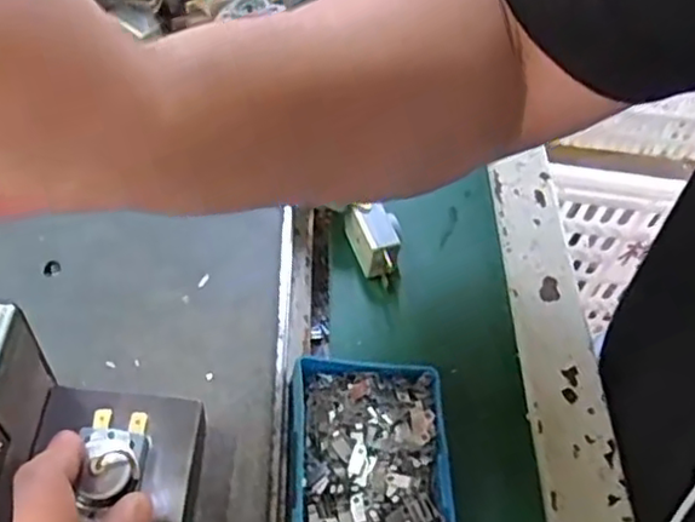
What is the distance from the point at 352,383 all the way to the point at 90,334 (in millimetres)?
129

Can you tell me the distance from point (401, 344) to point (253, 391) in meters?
0.101

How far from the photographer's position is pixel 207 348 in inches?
13.70

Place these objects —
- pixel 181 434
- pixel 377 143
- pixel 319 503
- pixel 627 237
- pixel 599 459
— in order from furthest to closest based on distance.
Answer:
pixel 627 237
pixel 599 459
pixel 319 503
pixel 181 434
pixel 377 143

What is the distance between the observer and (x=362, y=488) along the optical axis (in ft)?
1.110

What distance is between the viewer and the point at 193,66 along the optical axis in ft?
0.594

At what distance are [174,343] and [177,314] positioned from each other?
16 mm

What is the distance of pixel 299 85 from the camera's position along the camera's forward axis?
215 mm

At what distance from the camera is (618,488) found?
0.363 m

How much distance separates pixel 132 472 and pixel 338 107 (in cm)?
15.5

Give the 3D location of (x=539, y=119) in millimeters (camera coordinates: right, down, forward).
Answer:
(80, -60, 324)

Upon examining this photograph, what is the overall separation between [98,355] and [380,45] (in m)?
0.191

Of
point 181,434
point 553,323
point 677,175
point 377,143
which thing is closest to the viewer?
point 377,143

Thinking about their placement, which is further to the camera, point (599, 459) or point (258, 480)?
point (599, 459)

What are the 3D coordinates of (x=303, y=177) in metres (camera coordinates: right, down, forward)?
(-0.015, -0.027, 0.242)

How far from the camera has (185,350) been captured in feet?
1.136

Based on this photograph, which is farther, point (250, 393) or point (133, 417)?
point (250, 393)

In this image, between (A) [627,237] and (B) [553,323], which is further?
(A) [627,237]

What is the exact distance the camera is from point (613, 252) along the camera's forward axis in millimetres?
767

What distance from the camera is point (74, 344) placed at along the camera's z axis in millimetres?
333

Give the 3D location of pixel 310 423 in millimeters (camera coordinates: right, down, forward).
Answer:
(-18, 78, 351)

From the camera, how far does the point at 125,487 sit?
26.6 centimetres

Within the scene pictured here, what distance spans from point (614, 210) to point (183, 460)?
0.550 meters
